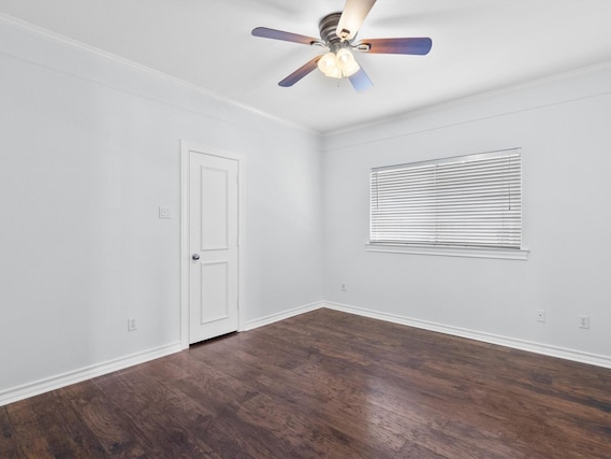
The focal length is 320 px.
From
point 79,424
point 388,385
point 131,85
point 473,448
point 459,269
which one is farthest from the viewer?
point 459,269

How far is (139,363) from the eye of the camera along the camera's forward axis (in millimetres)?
3001

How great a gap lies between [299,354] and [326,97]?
279cm

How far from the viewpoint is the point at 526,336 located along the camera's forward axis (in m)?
3.20

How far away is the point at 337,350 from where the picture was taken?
3258 millimetres

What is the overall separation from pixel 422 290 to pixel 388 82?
8.12ft

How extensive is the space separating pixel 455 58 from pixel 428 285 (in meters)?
2.49

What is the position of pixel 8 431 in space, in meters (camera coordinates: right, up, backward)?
(-1.85, -1.26, -2.03)

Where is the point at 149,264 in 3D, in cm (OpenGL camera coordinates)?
(-151, -34, -312)

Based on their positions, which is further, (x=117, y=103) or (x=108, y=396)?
(x=117, y=103)

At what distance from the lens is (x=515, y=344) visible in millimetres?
3258

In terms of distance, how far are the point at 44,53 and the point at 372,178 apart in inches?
144

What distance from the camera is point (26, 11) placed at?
2267mm

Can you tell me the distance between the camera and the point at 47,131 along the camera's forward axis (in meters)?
2.55

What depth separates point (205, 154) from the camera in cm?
357

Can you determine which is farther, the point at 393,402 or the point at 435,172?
the point at 435,172

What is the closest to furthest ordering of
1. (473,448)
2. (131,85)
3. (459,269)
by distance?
1. (473,448)
2. (131,85)
3. (459,269)

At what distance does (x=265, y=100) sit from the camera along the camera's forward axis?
3.72 meters

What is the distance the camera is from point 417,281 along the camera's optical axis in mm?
4022

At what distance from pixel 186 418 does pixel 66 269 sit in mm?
1558

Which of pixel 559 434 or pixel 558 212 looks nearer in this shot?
pixel 559 434

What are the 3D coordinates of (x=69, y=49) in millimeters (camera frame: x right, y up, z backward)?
(-1924, 1464, -2639)

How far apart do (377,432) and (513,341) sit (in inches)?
86.4
